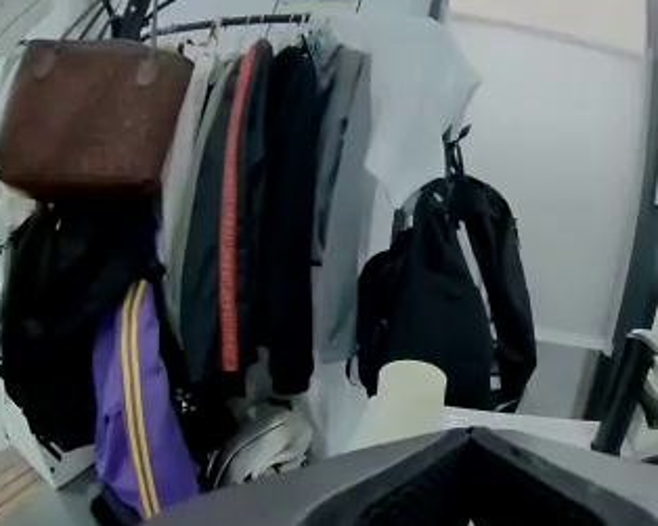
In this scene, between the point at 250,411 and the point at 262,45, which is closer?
the point at 262,45

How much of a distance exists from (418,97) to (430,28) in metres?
0.21

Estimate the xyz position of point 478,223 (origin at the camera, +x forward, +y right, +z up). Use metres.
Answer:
(0.601, 0.302, 0.087)

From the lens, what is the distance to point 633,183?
30.40 inches

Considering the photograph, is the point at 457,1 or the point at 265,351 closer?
the point at 265,351

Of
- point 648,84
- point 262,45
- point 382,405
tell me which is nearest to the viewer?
point 382,405

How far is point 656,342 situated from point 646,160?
0.92 m

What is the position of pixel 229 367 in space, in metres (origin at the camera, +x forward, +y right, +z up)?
(0.627, -0.198, -0.196)

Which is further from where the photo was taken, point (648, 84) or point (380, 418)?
point (648, 84)

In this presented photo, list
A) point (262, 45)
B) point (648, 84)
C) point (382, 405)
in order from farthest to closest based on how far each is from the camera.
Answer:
point (648, 84) → point (262, 45) → point (382, 405)

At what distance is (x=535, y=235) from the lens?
968 millimetres

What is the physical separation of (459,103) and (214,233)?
0.56 m

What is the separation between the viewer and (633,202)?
30.65 inches

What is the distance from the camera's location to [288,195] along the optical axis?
0.61 m

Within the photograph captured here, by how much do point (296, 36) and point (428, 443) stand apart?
2.917ft

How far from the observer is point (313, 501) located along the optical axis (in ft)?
0.22

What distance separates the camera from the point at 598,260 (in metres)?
0.86

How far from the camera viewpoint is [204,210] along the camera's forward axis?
0.61 metres

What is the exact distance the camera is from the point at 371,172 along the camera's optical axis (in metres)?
0.62

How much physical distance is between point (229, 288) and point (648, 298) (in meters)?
1.32

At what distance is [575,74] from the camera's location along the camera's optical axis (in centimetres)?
83.9

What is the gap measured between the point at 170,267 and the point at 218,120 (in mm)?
285

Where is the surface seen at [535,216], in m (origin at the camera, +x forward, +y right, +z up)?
(0.961, 0.722, 0.180)
